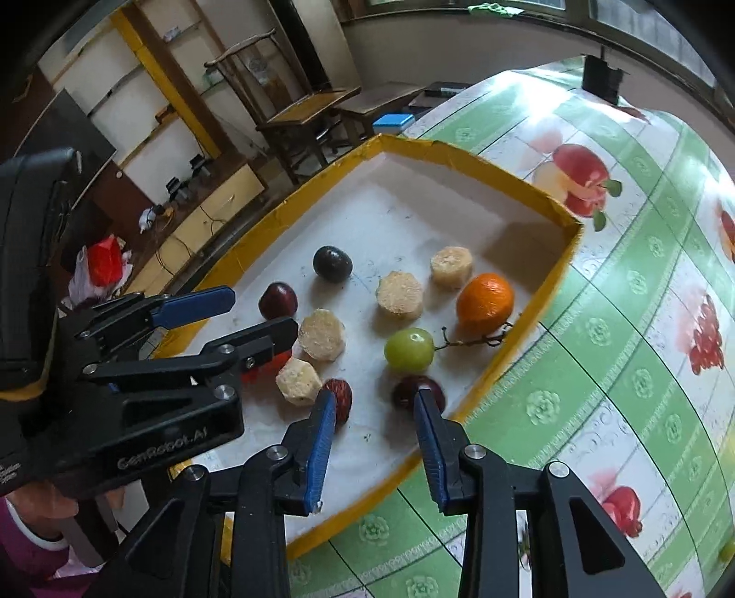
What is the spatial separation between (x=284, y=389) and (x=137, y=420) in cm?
10.6

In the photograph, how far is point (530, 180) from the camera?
0.604ft

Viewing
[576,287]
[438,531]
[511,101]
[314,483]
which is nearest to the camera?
[314,483]

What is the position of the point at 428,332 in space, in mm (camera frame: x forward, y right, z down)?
(174, 36, 3)

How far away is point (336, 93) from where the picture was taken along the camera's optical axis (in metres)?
1.078

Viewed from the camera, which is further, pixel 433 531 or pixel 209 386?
pixel 433 531

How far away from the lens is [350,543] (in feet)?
0.452

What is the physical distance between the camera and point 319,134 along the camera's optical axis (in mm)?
1095

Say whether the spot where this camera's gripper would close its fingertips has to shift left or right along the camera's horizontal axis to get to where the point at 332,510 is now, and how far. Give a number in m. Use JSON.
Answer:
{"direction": "left", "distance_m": 0.024}

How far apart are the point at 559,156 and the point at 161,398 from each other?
310 mm

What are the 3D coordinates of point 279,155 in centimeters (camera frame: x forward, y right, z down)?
(130.9, -50.1, -95.1)

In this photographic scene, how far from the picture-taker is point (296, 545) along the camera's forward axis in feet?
0.350

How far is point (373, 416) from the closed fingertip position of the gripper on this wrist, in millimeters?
39

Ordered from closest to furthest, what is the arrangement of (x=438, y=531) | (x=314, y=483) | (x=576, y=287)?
(x=314, y=483) → (x=438, y=531) → (x=576, y=287)

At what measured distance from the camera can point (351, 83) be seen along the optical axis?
49.08 inches

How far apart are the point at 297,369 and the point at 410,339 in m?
0.071

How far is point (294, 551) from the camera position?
10.5 centimetres

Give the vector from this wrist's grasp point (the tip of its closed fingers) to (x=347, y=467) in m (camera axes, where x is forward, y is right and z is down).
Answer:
(0.027, -0.014, 0.048)

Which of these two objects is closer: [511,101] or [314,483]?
[314,483]

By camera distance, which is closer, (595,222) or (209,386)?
(209,386)

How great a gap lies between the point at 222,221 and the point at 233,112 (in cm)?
76.5

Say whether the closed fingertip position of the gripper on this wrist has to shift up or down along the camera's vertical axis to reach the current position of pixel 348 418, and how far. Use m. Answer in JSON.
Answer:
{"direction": "down", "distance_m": 0.020}

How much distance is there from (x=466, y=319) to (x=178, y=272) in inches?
69.67

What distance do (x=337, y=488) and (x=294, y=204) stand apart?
20.8 centimetres

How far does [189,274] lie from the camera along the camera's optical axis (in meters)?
1.471

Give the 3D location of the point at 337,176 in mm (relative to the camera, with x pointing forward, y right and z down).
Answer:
(216, -27, -128)

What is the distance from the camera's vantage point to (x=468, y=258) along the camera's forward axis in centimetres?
16.6
